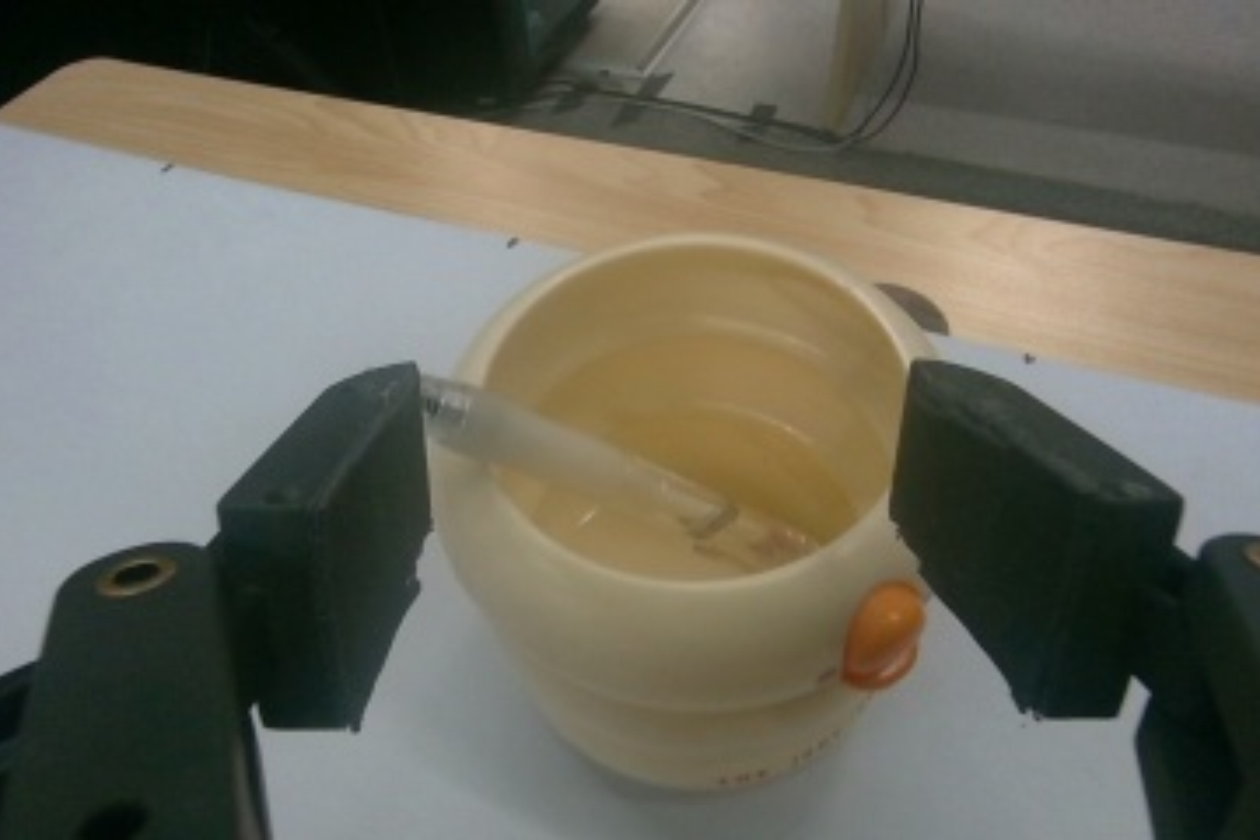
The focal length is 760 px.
the cup camera distance ... 0.12 m
estimated depth of the orange knob ... 0.12 m
